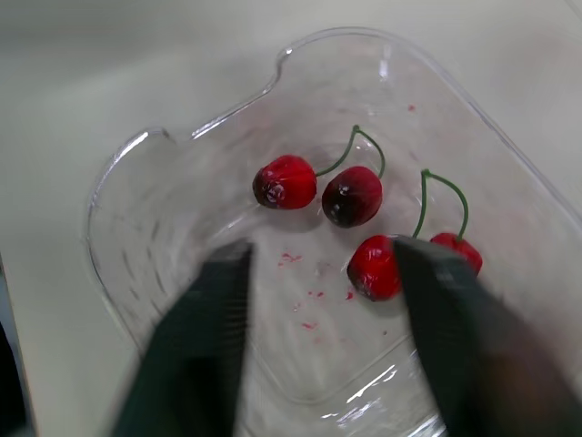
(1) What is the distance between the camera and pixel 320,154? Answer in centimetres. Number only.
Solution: 20.5
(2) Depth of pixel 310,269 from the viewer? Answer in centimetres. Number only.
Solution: 19.3
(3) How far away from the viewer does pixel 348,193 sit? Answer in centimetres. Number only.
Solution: 17.8
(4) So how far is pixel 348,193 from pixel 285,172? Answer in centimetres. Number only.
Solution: 3.4
